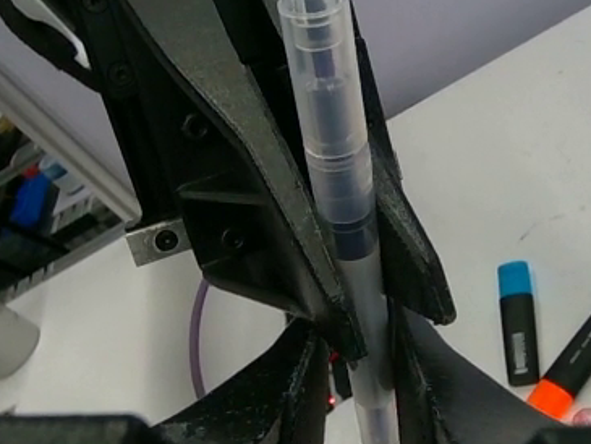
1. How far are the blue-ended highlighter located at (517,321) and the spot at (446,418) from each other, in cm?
43.2 cm.
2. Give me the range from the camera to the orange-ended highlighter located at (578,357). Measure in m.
0.432 m.
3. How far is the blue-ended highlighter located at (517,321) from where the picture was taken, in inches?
18.8 in.
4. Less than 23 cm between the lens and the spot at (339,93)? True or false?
True.
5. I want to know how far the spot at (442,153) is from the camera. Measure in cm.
67.2 cm.
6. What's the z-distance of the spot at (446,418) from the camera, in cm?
7.6 cm.
